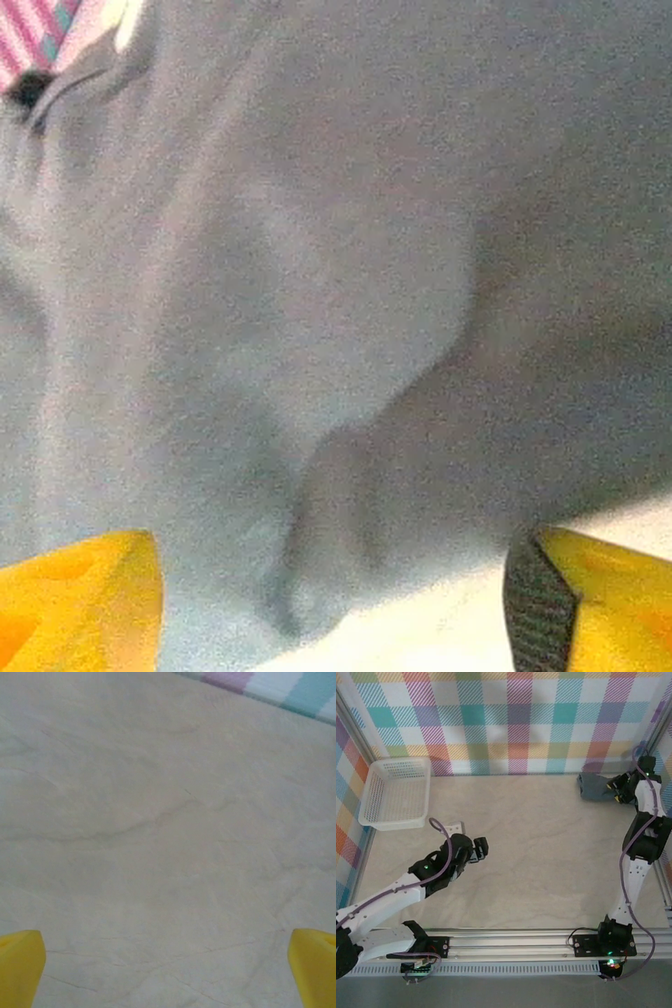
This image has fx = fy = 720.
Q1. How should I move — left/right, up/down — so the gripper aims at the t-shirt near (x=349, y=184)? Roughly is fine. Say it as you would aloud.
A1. Right by zero centimetres / up by three centimetres

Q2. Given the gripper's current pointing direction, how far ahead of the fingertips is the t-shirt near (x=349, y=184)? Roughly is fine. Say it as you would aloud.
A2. Seven centimetres

